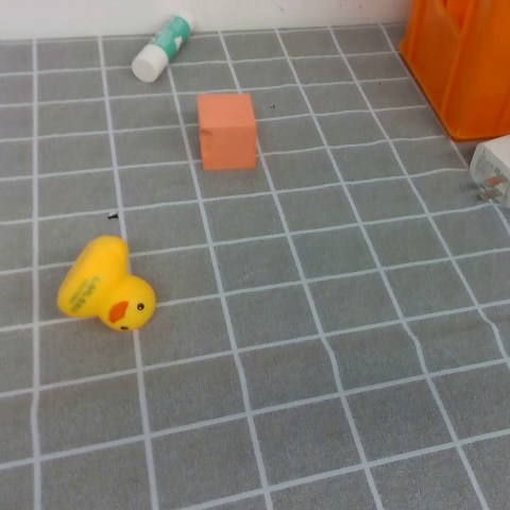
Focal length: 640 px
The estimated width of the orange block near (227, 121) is 0.037 meters.
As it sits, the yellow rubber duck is 0.040 meters tall.
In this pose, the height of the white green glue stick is 0.020 meters.
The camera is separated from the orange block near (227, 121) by 0.423 meters.
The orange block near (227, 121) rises 0.037 meters from the work surface.
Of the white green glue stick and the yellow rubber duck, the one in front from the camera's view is the yellow rubber duck.
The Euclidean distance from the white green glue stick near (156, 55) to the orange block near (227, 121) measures 0.121 meters.
